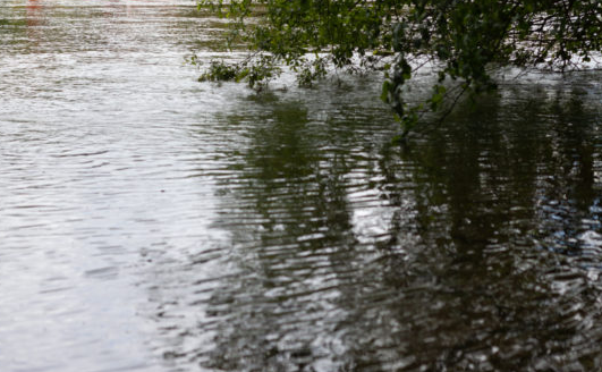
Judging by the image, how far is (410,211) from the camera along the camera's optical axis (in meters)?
7.05

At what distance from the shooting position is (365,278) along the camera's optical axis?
570 cm

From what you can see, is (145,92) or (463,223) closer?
(463,223)

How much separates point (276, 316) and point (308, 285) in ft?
1.69

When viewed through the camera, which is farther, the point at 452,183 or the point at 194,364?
the point at 452,183

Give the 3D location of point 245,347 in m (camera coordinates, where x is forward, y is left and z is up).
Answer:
(4.80, 0.29, -0.84)

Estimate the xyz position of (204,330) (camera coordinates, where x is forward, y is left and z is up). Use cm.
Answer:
(502, 53, -79)

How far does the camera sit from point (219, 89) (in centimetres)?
1330

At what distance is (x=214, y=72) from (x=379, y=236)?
788 centimetres

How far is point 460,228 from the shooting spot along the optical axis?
6.63 m

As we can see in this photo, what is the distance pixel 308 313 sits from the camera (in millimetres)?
5195

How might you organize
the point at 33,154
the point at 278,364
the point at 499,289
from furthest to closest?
the point at 33,154 > the point at 499,289 > the point at 278,364

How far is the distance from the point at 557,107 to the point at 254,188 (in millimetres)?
5379

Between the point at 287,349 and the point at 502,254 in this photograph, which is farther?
the point at 502,254

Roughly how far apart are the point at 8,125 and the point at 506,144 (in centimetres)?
562

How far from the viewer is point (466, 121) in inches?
420

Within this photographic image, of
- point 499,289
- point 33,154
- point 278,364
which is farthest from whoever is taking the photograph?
point 33,154

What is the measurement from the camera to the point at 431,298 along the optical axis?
5.35 metres

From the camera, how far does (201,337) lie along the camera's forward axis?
494 centimetres

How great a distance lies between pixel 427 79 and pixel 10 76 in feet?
21.3

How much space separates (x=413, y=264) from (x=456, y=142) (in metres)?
3.84

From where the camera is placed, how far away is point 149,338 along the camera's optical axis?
4.93 m

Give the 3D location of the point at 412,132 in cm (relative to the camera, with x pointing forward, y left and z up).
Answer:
(996, -122, 59)
